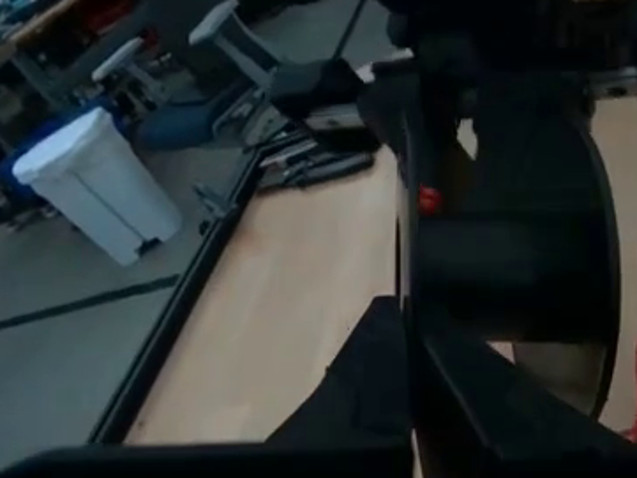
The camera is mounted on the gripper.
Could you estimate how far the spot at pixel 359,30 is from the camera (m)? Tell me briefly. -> Roughly 3.35m from the viewpoint.
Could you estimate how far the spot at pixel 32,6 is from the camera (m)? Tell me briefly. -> Roughly 3.56m from the viewpoint.
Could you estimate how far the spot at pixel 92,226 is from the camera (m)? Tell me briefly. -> Roughly 2.56m from the viewpoint.
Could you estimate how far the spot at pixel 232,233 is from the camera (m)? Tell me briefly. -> Roughly 0.65m from the viewpoint.
